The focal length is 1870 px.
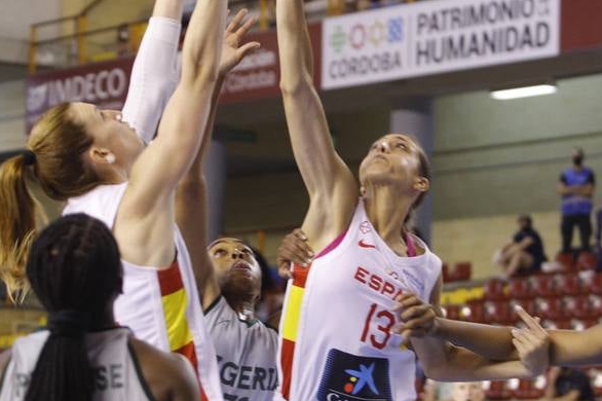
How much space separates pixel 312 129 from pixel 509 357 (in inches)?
42.2

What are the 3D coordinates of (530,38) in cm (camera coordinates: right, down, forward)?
(290, -204, 2344)

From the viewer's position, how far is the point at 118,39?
29.7 m

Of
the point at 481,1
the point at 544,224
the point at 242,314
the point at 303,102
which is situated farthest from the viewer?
the point at 544,224

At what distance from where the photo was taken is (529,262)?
81.3 ft

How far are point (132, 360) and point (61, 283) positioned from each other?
231mm

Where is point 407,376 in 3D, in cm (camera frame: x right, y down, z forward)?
(39, 64, 679)

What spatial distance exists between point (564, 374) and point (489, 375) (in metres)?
13.3

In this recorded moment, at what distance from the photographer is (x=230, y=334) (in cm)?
742

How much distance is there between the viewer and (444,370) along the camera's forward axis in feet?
21.6

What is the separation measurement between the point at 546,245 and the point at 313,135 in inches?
913

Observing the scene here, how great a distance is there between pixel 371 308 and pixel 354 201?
15.6 inches

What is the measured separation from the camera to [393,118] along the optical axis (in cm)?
2664

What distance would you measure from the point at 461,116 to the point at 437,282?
25.7 metres

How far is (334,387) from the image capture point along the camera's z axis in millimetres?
6650

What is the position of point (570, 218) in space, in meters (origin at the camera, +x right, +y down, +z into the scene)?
(3.62, 0.24, 24.90)

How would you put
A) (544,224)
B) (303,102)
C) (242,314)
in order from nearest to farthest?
1. (303,102)
2. (242,314)
3. (544,224)

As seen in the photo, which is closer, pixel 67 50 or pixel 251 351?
pixel 251 351

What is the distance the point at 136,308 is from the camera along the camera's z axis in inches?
191

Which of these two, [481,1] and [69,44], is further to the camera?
[69,44]

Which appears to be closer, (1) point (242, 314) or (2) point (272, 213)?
(1) point (242, 314)

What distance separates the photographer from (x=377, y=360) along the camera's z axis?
21.9 feet

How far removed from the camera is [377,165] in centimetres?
677
